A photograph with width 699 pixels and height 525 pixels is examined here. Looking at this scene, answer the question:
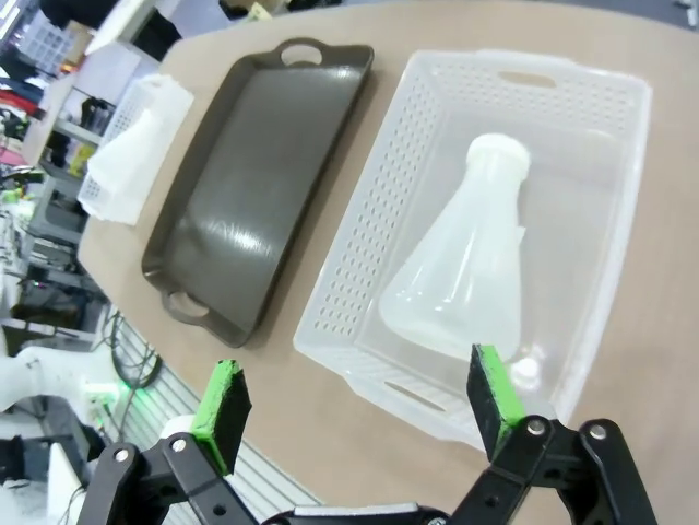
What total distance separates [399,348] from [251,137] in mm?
364

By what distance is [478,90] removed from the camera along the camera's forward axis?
331mm

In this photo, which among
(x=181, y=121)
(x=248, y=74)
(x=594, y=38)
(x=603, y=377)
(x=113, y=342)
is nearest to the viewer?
(x=603, y=377)

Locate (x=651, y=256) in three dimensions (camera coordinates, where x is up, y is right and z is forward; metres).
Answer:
(0.013, 0.240, 0.251)

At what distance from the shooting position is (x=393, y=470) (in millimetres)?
322

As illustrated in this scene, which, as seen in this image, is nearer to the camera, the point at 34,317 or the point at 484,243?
the point at 484,243

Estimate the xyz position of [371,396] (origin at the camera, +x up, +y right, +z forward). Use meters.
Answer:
(-0.088, 0.015, 0.274)

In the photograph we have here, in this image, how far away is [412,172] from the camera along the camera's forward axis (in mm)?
363

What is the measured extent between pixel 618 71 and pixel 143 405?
987mm

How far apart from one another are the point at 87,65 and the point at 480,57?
5353 mm

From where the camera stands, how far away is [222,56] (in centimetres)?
65.1

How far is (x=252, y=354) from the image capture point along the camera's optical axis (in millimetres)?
436

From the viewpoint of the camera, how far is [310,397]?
38.3 centimetres

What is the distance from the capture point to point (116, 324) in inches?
34.17

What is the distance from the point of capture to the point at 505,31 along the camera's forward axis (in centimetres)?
36.0

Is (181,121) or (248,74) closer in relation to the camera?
(248,74)

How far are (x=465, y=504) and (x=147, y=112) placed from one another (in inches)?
31.50
